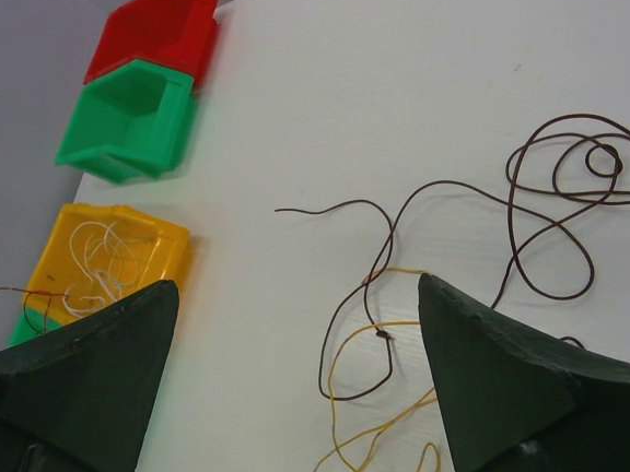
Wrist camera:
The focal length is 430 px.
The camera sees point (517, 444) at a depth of 7.8 centimeters.
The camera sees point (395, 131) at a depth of 33.7 centimeters.
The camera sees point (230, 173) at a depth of 44.9 centimeters.
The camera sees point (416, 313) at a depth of 28.1 centimeters.
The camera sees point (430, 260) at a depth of 28.7 centimeters.
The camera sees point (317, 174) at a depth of 37.4 centimeters.
